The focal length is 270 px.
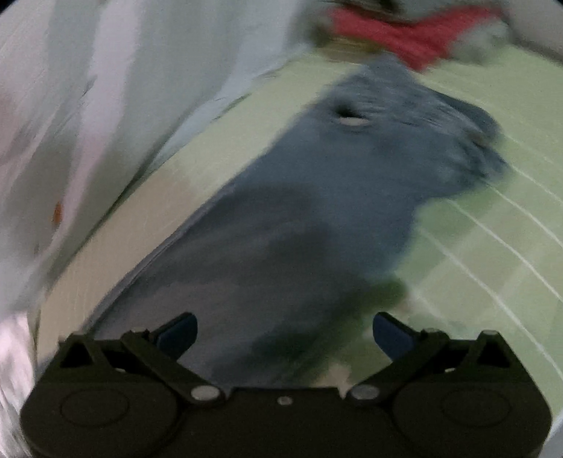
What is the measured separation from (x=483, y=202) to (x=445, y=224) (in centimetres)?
4.4

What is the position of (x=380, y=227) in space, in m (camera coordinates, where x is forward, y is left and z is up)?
(0.200, -0.075, 0.002)

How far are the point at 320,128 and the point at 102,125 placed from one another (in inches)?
16.11

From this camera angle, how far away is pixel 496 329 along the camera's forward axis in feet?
0.427

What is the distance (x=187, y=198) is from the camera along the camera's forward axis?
0.386 m

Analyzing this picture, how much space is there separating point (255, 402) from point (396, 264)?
164 millimetres

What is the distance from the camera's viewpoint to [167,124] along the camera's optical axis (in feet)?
1.534

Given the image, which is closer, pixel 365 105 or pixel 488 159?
pixel 488 159

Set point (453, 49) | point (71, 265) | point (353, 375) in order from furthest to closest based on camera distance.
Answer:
point (71, 265)
point (453, 49)
point (353, 375)

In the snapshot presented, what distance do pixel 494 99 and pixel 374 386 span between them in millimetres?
366

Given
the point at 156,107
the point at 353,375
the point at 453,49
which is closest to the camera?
the point at 353,375

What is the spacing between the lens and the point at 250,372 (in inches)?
7.35

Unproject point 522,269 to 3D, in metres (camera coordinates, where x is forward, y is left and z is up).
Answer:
(0.139, -0.175, -0.025)

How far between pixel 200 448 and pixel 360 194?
0.676ft

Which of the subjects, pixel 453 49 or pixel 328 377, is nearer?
pixel 328 377

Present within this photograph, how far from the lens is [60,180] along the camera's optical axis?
15.95 inches

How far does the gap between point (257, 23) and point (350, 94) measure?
0.381 meters

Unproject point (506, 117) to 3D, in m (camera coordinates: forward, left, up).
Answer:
(0.214, -0.254, 0.135)

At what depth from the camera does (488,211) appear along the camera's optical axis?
175mm

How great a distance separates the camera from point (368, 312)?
177 millimetres

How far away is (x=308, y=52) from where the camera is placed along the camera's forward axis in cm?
51.9

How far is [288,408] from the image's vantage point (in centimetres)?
4.9

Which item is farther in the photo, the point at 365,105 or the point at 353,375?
the point at 365,105
